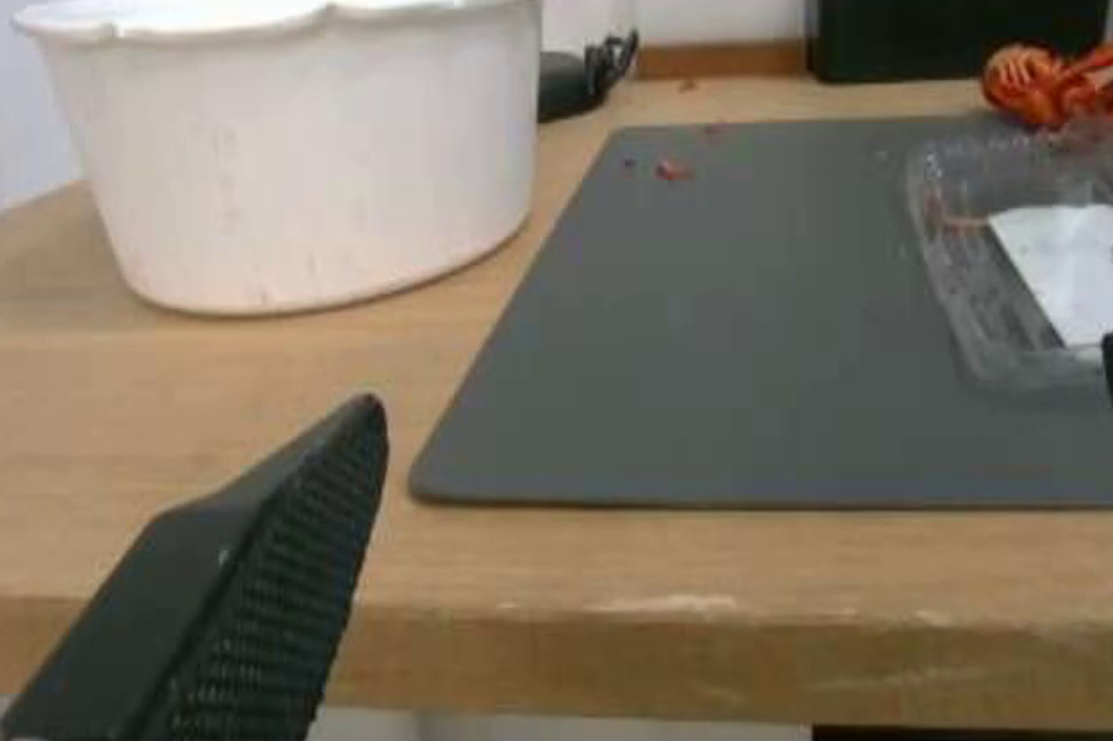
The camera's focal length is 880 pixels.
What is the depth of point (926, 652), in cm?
18.5
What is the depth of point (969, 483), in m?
0.222
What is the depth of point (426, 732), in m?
1.021
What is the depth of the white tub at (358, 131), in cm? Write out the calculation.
Real span ≈ 17.9 cm
Edges: (86, 165), (535, 109)
Apparent span = √((535 − 86)² + (165 − 109)²) = 452 px
Distance from the camera = focal length × real span ÷ apparent span = 880 × 17.9 ÷ 452 = 34.8 cm
